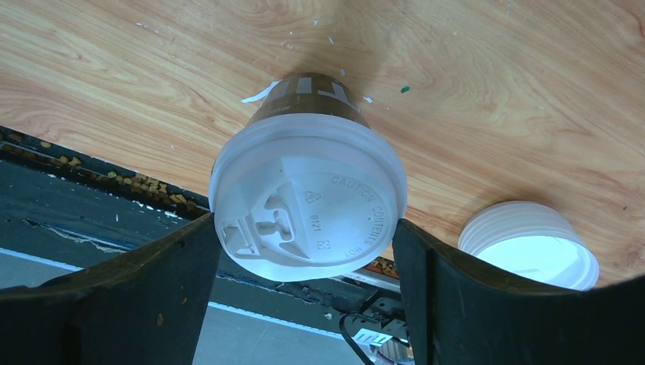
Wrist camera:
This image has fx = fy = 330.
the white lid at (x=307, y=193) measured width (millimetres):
81
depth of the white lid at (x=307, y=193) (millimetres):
122
